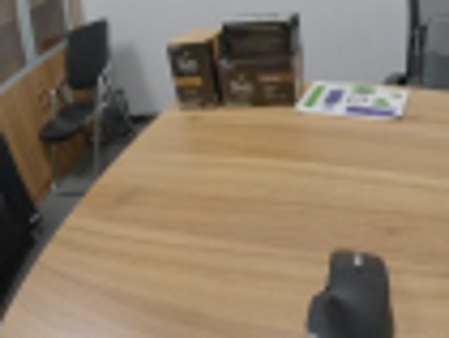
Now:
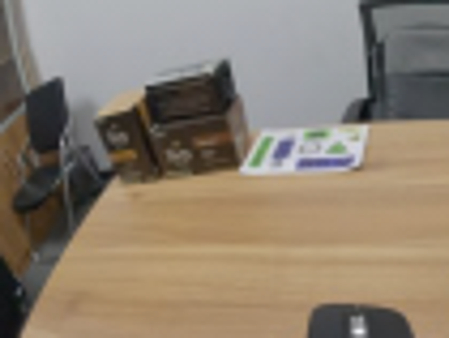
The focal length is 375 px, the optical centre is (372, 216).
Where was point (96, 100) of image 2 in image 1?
[139, 46]
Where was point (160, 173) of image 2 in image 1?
[220, 102]
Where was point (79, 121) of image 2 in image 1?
[118, 65]
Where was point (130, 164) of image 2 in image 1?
[194, 90]
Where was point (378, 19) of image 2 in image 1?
[423, 5]
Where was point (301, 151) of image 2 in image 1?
[349, 101]
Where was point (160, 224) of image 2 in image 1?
[219, 141]
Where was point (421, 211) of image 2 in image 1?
[448, 157]
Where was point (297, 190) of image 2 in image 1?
[345, 128]
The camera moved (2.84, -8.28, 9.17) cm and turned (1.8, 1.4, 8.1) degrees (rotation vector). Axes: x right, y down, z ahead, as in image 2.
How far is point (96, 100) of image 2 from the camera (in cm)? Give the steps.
Same point in image 1: (139, 46)
Lens distortion: too large to triangulate
Estimated depth ≈ 170.7 cm
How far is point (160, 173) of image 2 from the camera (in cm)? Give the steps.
Same point in image 1: (220, 102)
Lens distortion: too large to triangulate
Estimated depth ≈ 58.5 cm
